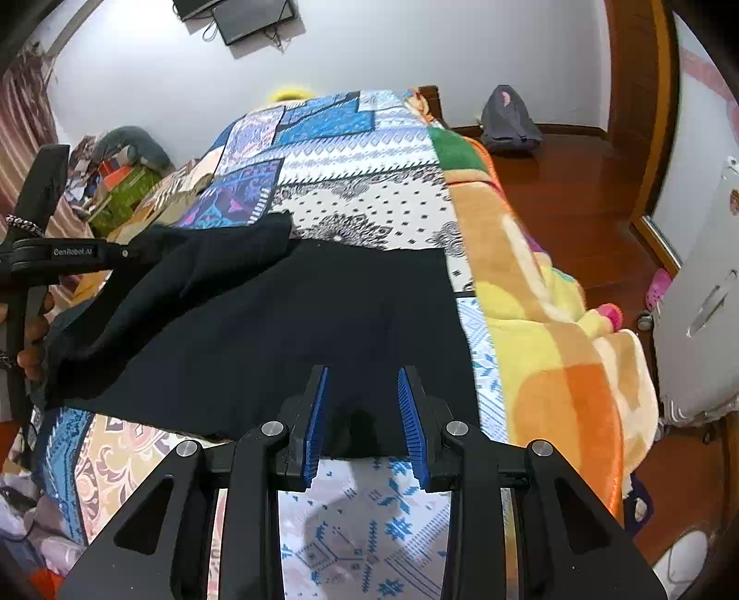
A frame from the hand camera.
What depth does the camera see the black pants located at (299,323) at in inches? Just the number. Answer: 7.4
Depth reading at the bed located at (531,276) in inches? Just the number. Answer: 8.2
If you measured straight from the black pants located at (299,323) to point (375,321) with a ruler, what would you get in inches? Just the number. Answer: 2.0
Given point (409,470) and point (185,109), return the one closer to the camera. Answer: point (409,470)
